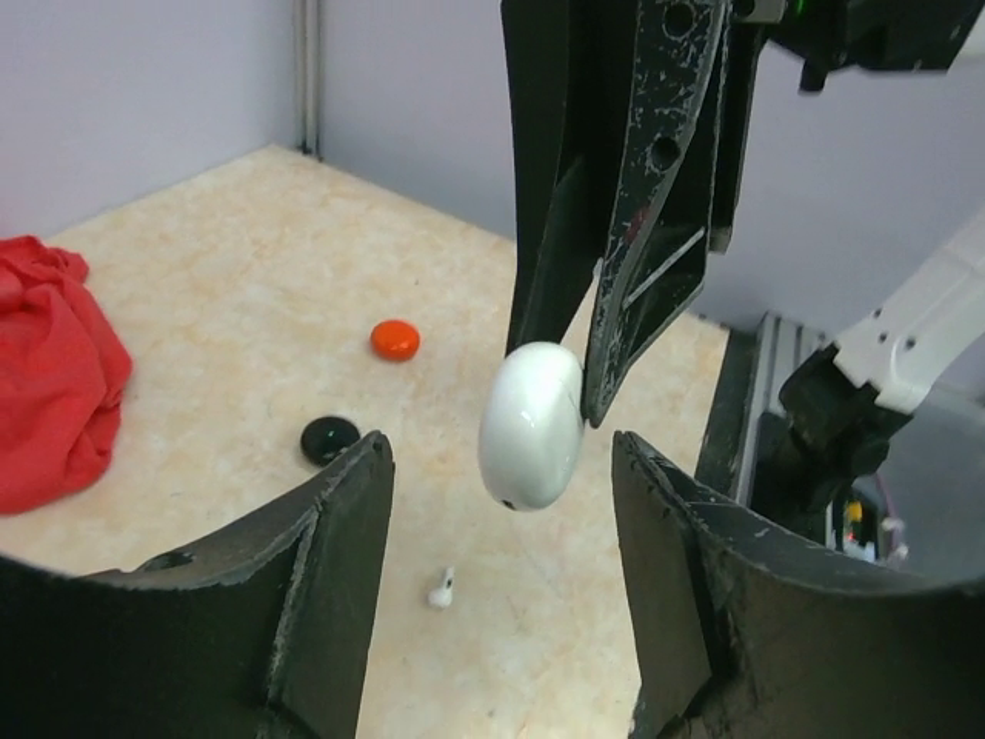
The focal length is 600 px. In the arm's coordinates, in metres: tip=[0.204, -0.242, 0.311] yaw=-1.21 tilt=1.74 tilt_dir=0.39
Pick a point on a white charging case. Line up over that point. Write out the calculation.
White charging case: pixel (531, 427)
Where the gripper would land: (499, 472)
Gap right in the image ≈ 0.007 m
Gap up in the image ≈ 0.007 m
Image right, in the arm's axes = (cos(yaw), sin(yaw)) = (cos(-1.21), sin(-1.21)) = (0.353, -0.936)
Image up, in the arm's axes = (-sin(yaw), cos(yaw)) = (0.936, 0.353)
Move = gap right × image right + gap up × image up = 0.007 × (0.353, -0.936) + 0.007 × (0.936, 0.353) = (0.009, -0.004) m
Goal = tip + move = (0.204, -0.242) + (0.009, -0.004) = (0.213, -0.246) m
Length of the move = √(0.009² + (-0.004)²) = 0.010 m
Lined up to begin with (within 0.02 m)? 0.010 < 0.02, so yes
